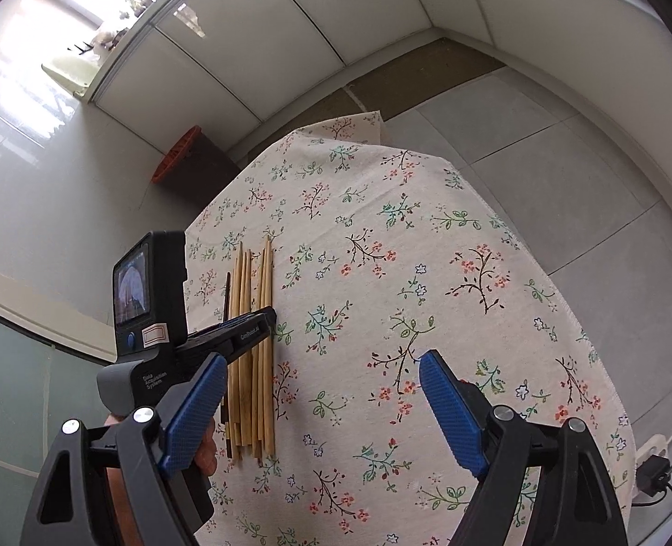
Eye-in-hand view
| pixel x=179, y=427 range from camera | 6.3 cm |
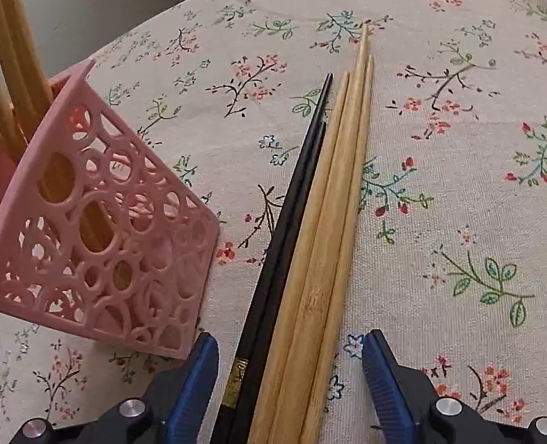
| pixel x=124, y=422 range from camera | 6.7 cm |
